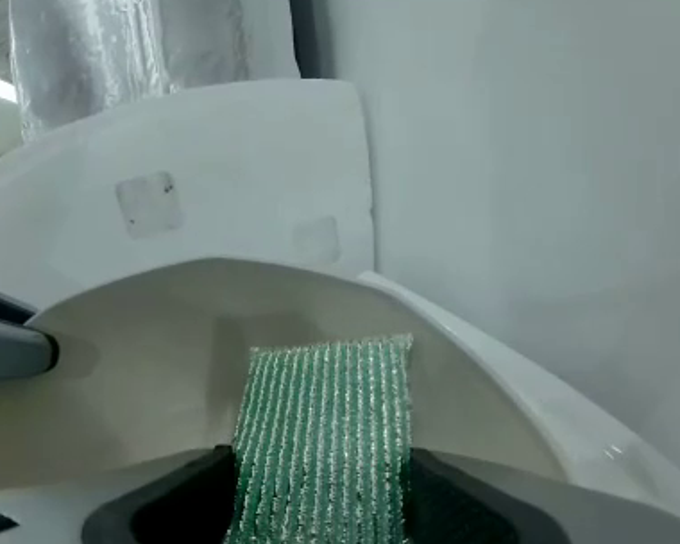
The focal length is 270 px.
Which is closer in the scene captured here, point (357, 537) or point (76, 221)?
point (357, 537)

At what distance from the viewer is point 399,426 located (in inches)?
3.50

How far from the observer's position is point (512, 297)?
211 millimetres

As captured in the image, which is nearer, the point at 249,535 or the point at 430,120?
the point at 249,535

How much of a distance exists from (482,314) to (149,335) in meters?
0.28

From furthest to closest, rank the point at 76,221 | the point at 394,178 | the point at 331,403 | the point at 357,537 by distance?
1. the point at 394,178
2. the point at 76,221
3. the point at 331,403
4. the point at 357,537

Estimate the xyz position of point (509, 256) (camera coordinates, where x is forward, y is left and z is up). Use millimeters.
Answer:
(208, -139, 16)

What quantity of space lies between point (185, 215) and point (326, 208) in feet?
0.52

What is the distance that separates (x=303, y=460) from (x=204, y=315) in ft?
0.41

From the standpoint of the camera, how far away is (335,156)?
12.16 inches

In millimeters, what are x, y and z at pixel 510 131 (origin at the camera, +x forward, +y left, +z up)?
(183, -129, 109)

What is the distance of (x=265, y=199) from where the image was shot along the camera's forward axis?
28.4cm

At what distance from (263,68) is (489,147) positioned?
27.6 cm

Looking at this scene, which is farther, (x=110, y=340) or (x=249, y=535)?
(x=110, y=340)

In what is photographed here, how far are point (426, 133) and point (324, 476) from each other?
28.6 cm

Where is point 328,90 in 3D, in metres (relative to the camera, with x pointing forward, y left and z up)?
(0.289, 0.010, 0.209)

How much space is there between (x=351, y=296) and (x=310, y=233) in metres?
0.17

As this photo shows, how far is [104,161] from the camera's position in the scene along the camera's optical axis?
197 mm

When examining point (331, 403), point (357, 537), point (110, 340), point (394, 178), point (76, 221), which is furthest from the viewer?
point (394, 178)

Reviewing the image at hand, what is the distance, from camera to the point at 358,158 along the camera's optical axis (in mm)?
322

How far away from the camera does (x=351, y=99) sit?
30.1cm

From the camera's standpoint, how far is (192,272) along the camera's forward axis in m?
0.16

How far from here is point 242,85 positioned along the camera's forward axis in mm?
248
